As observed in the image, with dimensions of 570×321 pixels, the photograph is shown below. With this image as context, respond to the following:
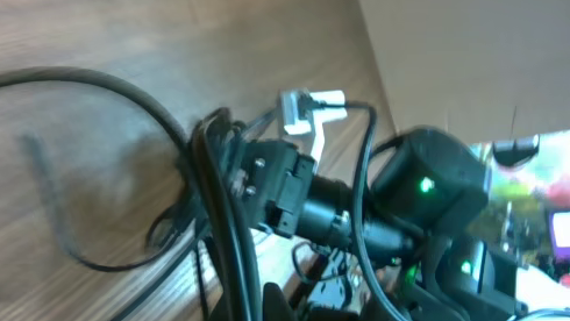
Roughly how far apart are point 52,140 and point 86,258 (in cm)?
9.6

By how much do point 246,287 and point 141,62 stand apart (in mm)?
320

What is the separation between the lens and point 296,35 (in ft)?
1.867

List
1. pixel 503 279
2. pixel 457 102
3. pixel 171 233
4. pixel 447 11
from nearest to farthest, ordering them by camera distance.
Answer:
pixel 503 279 < pixel 171 233 < pixel 447 11 < pixel 457 102

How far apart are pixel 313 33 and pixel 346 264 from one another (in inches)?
14.27

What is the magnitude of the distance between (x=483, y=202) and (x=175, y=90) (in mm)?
286

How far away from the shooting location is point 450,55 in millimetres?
751

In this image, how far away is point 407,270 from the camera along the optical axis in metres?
0.312

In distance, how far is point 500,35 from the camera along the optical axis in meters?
0.698

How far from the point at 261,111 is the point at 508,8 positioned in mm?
495

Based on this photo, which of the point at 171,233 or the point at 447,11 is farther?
the point at 447,11

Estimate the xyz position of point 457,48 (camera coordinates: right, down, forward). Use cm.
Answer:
(32.4, -21.2, 73.8)

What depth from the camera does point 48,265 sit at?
26.1cm

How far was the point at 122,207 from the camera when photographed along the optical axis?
314mm

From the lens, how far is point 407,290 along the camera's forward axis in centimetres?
30.2

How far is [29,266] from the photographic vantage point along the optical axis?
25.0 centimetres

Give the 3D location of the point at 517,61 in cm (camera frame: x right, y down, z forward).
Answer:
(41.2, -17.7, 70.4)

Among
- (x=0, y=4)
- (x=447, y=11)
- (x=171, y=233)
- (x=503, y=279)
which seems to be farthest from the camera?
(x=447, y=11)

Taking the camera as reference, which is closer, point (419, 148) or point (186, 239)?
point (419, 148)

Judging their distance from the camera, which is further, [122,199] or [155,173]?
[155,173]

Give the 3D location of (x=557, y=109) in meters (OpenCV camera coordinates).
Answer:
(0.486, -0.090, 0.709)

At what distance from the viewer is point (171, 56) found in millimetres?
374

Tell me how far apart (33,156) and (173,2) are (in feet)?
0.699
